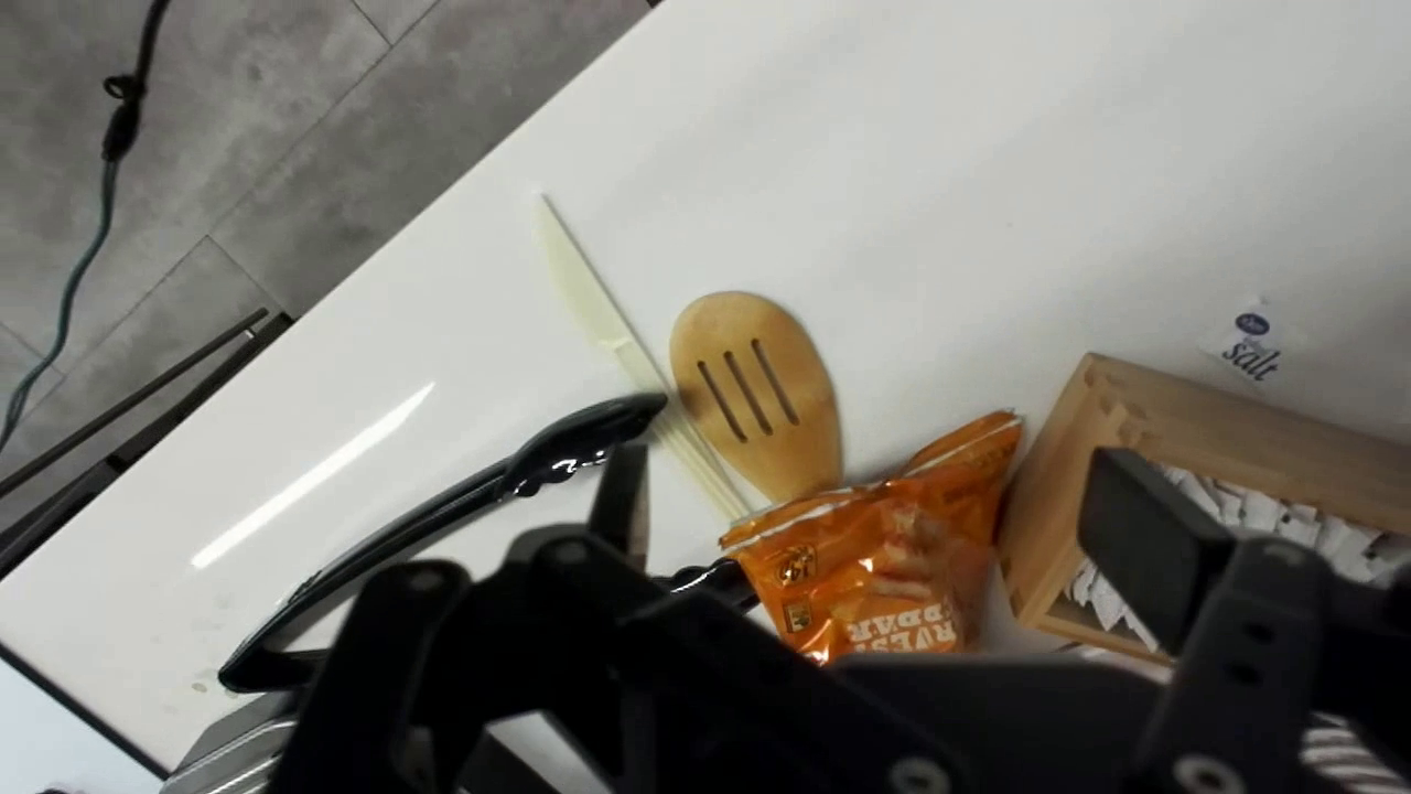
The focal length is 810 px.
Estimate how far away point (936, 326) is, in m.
0.312
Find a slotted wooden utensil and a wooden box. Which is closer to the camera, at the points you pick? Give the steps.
Slotted wooden utensil: at (746, 365), depth ≈ 32.0 cm
Wooden box: at (1197, 428), depth ≈ 27.4 cm
Depths: 27.4 < 32.0
Closer: wooden box
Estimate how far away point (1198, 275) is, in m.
0.291
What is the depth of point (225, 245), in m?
1.289
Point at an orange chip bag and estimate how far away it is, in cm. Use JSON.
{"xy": [864, 558], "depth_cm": 28.8}
